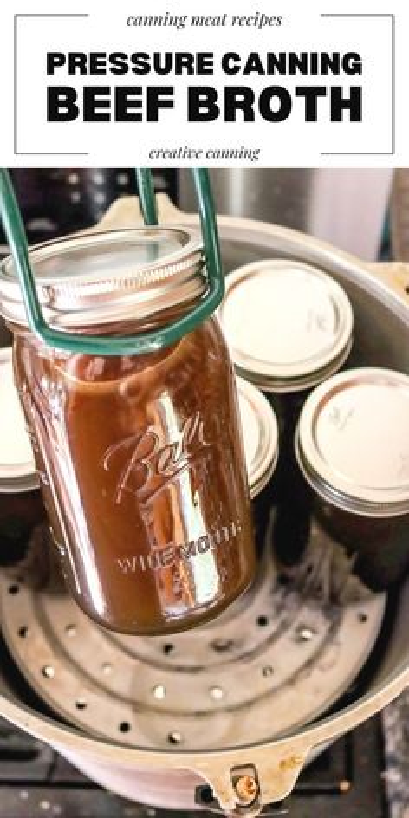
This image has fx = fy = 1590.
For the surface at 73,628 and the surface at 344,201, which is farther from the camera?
The surface at 344,201.

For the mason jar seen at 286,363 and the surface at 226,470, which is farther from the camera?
The mason jar seen at 286,363.

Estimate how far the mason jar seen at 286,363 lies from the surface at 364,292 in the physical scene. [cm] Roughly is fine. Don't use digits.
Seven centimetres.

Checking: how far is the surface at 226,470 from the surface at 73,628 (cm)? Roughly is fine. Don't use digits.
Twenty-one centimetres.

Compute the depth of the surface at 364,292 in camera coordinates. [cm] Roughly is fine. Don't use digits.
Ninety-four centimetres.

